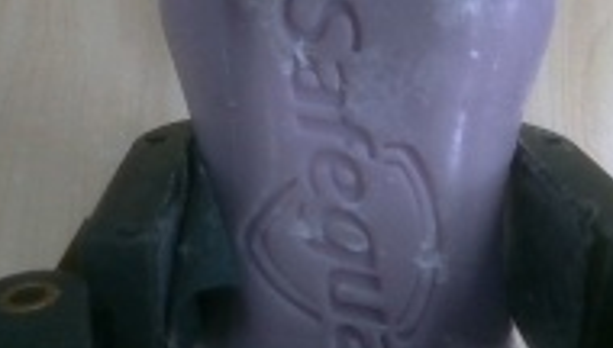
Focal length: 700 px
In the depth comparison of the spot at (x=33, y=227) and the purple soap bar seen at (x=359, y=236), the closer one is the purple soap bar seen at (x=359, y=236).
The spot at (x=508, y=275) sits 8.7 centimeters from the camera.
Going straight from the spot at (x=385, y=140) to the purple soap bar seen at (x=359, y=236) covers 1.1 centimeters.
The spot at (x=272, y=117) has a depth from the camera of 7.4 centimeters.
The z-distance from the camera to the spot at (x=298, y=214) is 7.7 centimeters.
